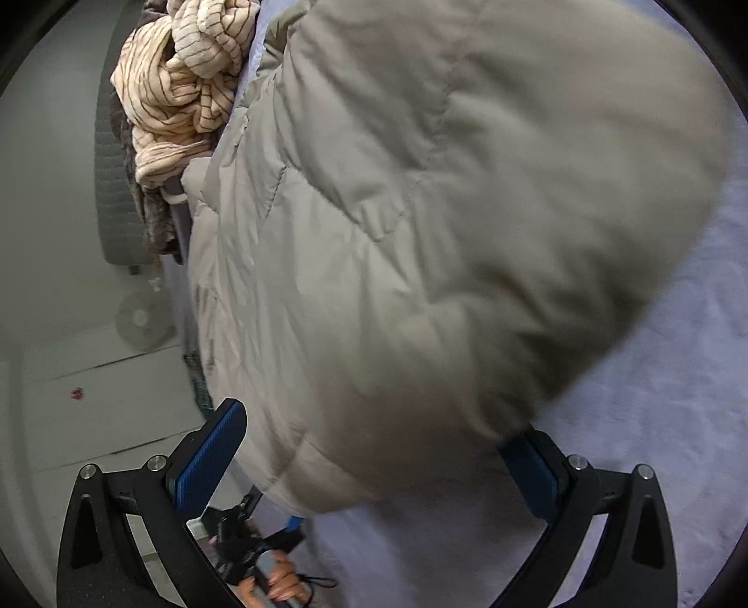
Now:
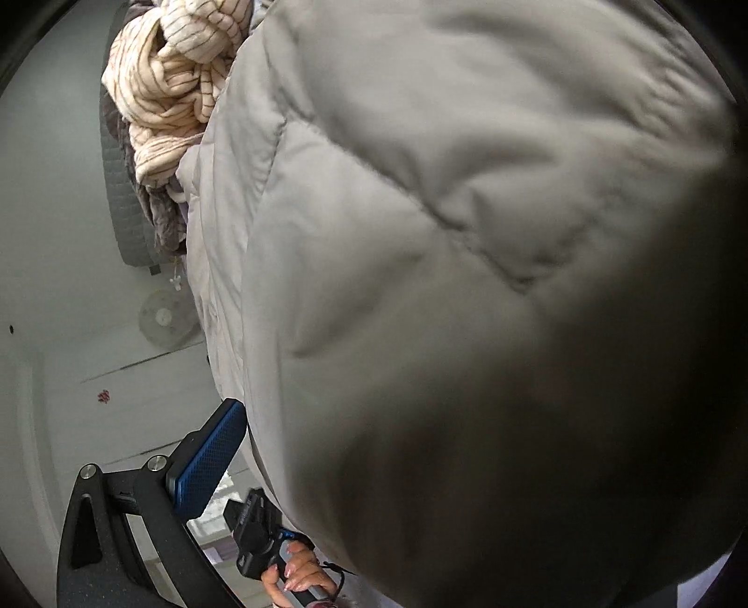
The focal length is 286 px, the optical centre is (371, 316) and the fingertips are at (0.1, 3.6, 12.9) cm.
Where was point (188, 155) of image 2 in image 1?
[194, 166]
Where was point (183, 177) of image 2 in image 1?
[188, 185]
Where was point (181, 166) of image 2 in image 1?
[186, 174]
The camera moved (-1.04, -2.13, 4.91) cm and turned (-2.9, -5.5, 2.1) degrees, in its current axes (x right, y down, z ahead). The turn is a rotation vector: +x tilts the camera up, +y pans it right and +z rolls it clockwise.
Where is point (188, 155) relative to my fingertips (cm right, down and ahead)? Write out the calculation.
Same point in image 1: (194, 166)
Lens distortion: too large to triangulate
Estimated depth ≈ 16.9 cm
Right of the camera ≈ -14.9 cm
Down from the camera ≈ -13.1 cm
Offset = (right, down, depth) − fingertips = (-14.9, -13.1, 16.9) − (0.1, 3.6, 12.9) = (-15.0, -16.7, 4.0) cm
Would the fingertips close on that exact spot? no
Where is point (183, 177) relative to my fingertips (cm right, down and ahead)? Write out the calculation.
Same point in image 1: (188, 185)
Lens distortion: too large to triangulate
Estimated depth ≈ 16.6 cm
Right of the camera ≈ -14.5 cm
Down from the camera ≈ -10.7 cm
Offset = (right, down, depth) − fingertips = (-14.5, -10.7, 16.6) − (0.1, 3.6, 12.9) = (-14.6, -14.3, 3.7) cm
Would the fingertips close on that exact spot? no
